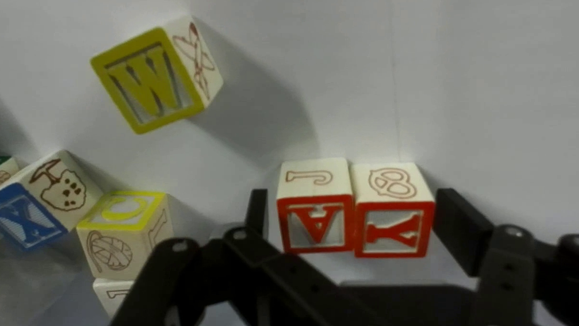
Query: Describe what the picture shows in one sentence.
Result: A black gripper reaches around two red-faced letter blocks on a white surface, with yellow and blue letter blocks nearby.
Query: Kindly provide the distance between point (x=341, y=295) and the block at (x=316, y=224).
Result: I get 6.2 centimetres.
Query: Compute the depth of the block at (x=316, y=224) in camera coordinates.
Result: Close to 14.4 centimetres.
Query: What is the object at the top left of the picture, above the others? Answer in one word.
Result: Block
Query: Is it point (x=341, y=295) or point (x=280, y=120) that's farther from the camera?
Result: It would be point (x=280, y=120).
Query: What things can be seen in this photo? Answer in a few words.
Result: Lettered toy blocks, black gripper fingers, white surface
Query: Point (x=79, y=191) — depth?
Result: Estimated at 16.4 centimetres.
